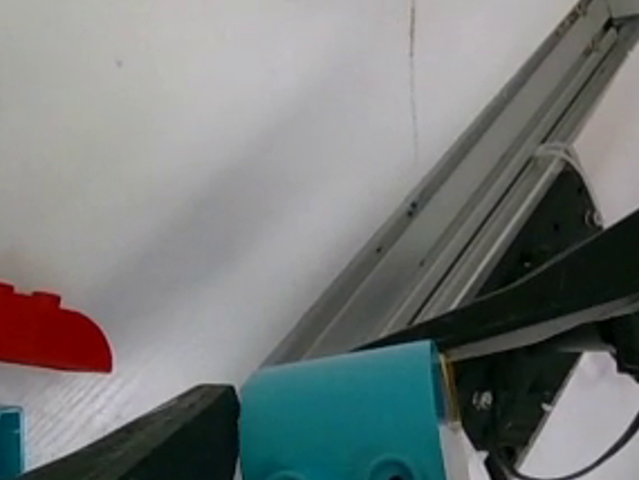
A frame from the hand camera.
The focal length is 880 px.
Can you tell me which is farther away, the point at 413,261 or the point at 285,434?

the point at 413,261

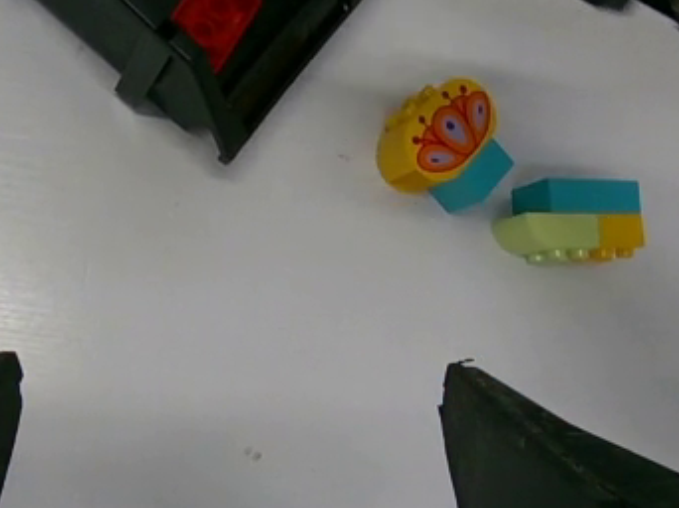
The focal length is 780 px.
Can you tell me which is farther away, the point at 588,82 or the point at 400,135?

the point at 588,82

